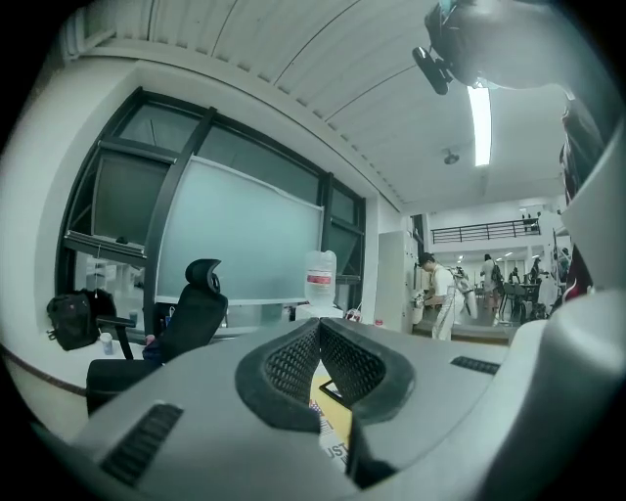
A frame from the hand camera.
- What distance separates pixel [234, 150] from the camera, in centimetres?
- About 128.8 centimetres.
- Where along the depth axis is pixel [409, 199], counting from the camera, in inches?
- About 110.2 inches.
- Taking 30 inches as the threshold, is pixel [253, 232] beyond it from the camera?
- Yes.
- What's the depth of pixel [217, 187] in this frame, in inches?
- About 44.9 inches.
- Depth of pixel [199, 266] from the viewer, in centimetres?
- About 69.9 centimetres.
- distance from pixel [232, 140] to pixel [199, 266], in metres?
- About 1.408 metres.
